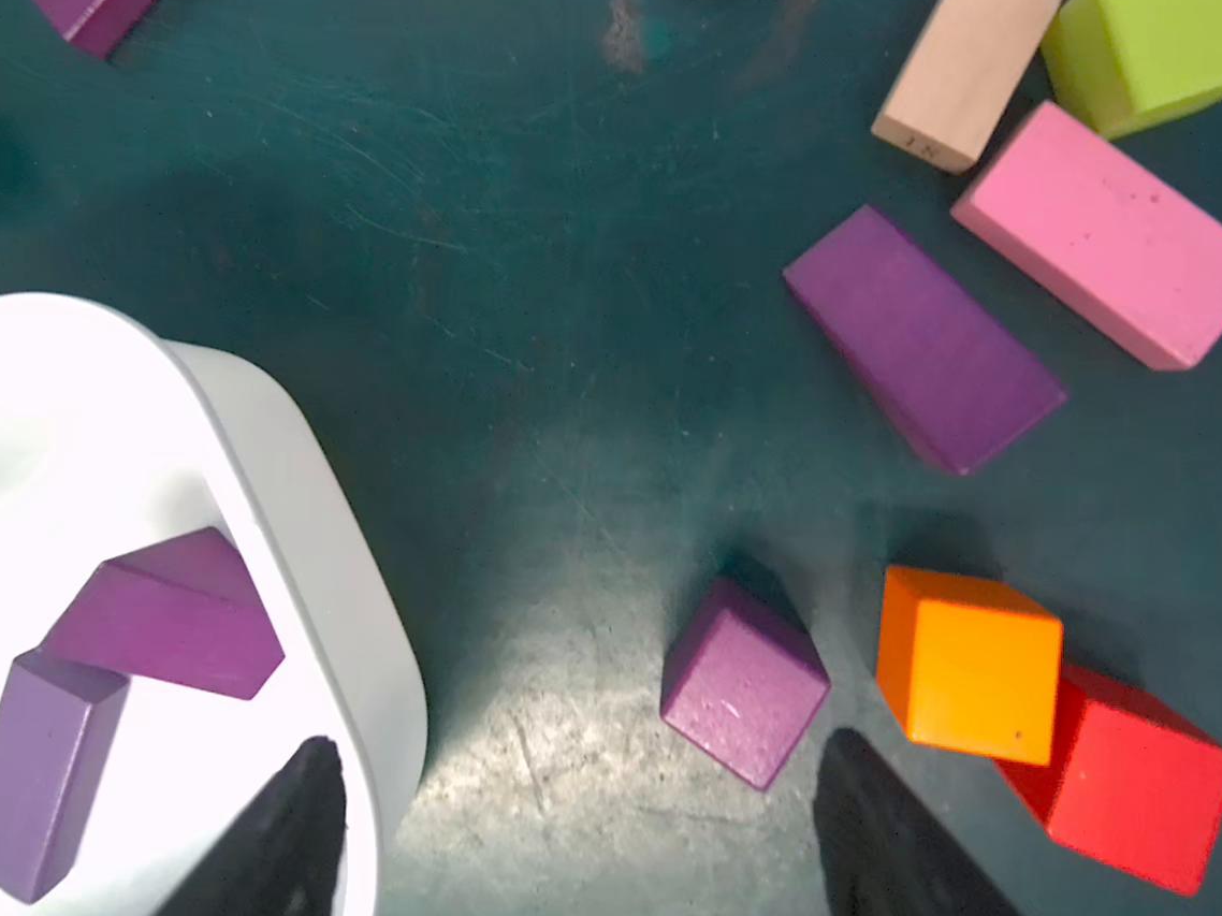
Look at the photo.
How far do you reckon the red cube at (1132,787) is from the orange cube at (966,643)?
approximately 4.1 centimeters
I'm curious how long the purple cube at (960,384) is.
approximately 6.3 centimeters
